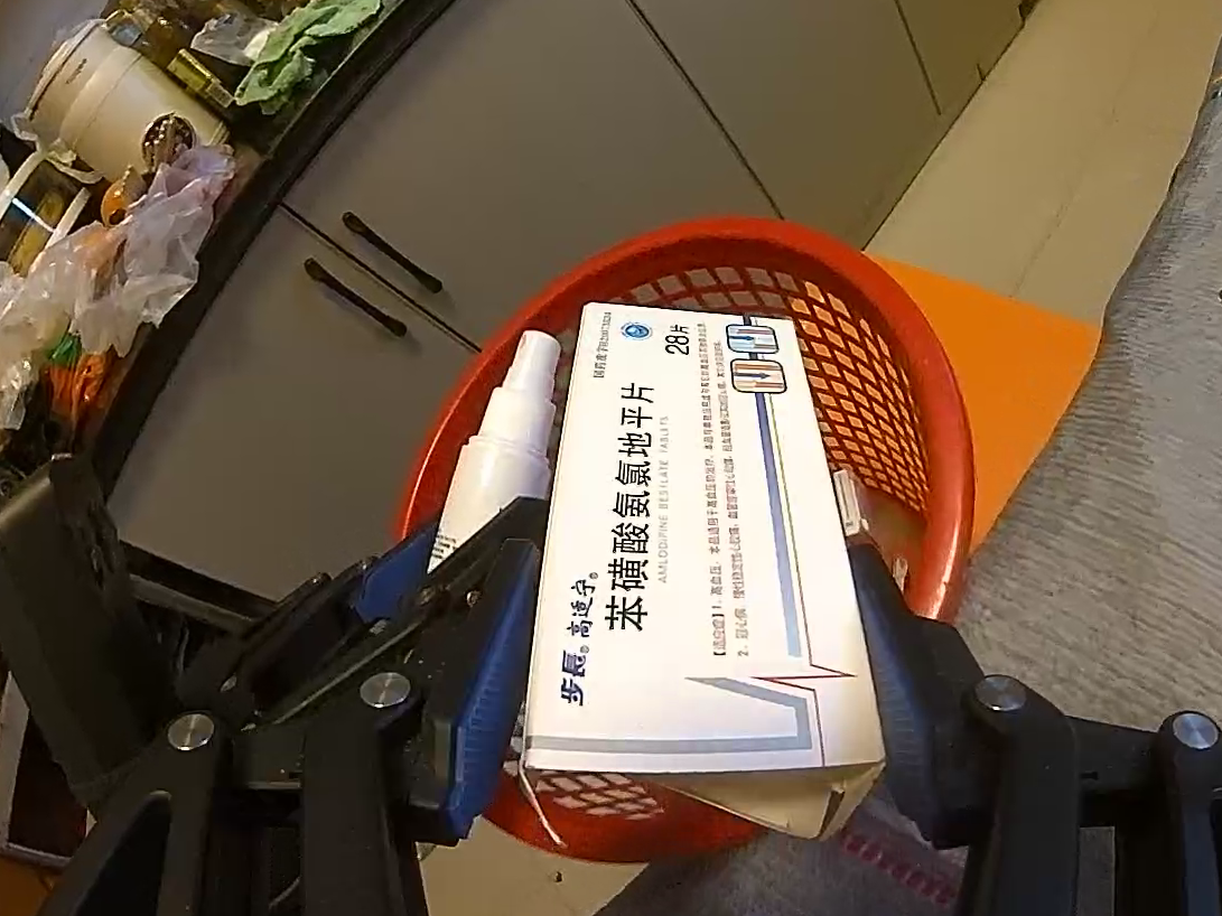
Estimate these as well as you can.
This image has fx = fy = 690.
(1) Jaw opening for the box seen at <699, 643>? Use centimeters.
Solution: Somewhere near 5.0 centimeters.
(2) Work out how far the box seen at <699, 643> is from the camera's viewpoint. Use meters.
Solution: Approximately 0.097 meters.
